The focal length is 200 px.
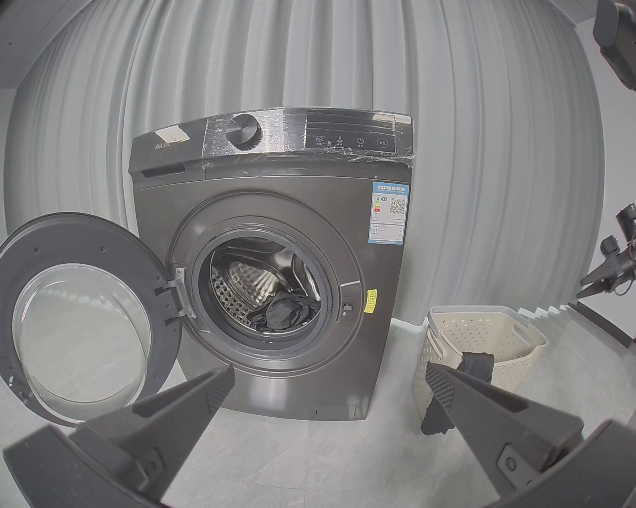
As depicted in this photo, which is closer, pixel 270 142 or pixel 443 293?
pixel 270 142

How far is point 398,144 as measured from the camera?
1.019 ft

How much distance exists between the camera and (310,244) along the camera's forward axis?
0.388 m

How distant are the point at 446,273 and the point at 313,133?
39.66 inches

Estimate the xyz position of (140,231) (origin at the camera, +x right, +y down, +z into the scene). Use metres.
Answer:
(-0.424, -0.059, 0.395)

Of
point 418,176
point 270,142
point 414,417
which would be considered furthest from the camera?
point 418,176

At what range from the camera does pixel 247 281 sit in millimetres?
715

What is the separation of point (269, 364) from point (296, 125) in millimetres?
537

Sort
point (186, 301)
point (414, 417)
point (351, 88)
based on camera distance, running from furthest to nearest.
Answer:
point (351, 88)
point (414, 417)
point (186, 301)

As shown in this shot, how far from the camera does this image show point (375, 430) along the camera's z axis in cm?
51.0

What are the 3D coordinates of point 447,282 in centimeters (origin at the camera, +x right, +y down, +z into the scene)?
(70.6, 15.2, 98.6)

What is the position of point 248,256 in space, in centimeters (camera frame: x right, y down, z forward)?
(-24.9, 0.6, 71.1)

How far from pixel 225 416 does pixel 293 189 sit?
75.2cm

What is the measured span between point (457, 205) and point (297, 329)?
936mm

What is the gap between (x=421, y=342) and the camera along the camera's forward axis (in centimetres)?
92.5

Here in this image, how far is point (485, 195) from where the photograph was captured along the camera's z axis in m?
0.831

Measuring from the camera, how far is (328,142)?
0.317m

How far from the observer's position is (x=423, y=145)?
2.718 ft

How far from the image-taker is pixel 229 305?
552 millimetres

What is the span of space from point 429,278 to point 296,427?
0.895m

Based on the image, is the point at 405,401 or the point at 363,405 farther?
the point at 405,401

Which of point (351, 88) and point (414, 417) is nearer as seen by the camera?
point (414, 417)

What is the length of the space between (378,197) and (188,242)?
39.9 centimetres
